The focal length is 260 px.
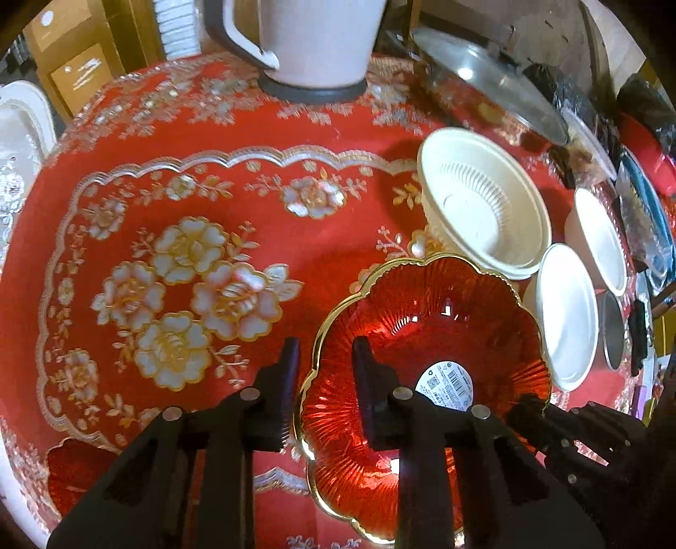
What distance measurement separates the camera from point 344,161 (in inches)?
8.75

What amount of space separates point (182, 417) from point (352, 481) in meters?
0.082

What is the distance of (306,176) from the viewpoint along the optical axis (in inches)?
8.36

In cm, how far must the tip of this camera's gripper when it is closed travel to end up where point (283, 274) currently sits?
7.0

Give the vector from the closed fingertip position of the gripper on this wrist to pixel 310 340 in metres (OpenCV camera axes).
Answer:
(-0.010, 0.008, 0.040)

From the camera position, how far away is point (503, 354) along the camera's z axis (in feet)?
0.448

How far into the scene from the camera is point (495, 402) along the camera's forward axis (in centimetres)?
12.4

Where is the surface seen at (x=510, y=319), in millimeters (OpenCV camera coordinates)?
(121, 28, 138)

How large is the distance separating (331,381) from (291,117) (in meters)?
0.253

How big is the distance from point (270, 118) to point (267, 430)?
0.895 feet

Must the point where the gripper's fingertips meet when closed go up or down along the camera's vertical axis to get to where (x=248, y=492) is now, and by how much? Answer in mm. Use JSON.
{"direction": "down", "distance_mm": 17}

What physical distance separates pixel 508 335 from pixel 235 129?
29.8cm

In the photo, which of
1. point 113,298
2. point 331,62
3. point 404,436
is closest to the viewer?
point 404,436

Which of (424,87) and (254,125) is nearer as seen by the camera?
(254,125)

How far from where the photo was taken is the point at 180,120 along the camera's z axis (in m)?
0.227

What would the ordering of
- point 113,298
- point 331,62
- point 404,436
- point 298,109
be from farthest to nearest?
point 298,109
point 331,62
point 113,298
point 404,436

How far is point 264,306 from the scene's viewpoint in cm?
17.4

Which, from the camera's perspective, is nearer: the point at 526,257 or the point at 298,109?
the point at 526,257

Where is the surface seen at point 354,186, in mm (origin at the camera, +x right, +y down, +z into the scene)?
(25, -78, 214)

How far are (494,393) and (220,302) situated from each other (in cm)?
19.3

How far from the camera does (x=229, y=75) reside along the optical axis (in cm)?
26.4

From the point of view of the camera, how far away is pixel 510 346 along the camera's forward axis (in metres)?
0.136

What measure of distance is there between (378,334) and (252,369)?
0.282ft

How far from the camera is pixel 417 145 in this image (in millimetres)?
244

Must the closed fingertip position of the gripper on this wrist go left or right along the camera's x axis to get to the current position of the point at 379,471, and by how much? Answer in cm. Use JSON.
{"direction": "right", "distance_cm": 2.7}

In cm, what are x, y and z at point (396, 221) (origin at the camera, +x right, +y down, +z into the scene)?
(5.9, -4.6, 20.7)

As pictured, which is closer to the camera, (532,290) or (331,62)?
(532,290)
